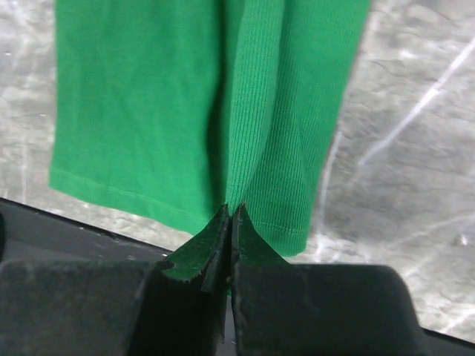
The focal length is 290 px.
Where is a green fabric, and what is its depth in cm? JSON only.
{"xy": [198, 104], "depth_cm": 17.0}
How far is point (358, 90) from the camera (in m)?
0.166
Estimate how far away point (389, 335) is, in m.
0.029
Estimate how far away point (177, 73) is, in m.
0.174
